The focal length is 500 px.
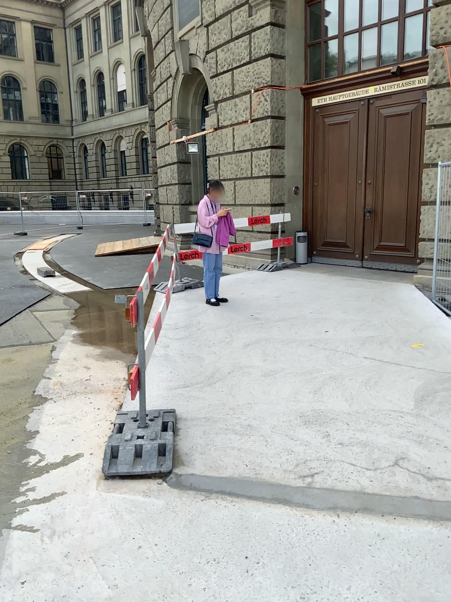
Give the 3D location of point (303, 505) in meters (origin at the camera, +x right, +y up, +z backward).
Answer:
(0.40, -1.07, -2.59)

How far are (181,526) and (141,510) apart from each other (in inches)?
9.8

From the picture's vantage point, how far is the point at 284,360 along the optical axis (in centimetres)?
459

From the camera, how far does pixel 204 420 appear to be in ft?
11.4

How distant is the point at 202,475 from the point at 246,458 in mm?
309

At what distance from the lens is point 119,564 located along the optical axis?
7.10ft

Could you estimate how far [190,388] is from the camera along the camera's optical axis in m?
4.05

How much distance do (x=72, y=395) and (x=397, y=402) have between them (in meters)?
2.57

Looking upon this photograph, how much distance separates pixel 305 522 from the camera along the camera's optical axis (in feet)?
8.10

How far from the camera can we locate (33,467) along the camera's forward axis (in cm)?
296

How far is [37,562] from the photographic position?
219 centimetres

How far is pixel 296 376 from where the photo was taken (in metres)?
4.23

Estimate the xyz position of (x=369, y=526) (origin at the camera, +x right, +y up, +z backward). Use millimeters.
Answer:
(695, -1110, -2441)

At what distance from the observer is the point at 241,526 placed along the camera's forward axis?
243 cm

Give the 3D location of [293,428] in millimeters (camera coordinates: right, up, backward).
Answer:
(451, -864, -3359)

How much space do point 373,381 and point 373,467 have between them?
4.25 ft

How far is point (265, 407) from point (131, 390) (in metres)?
1.07
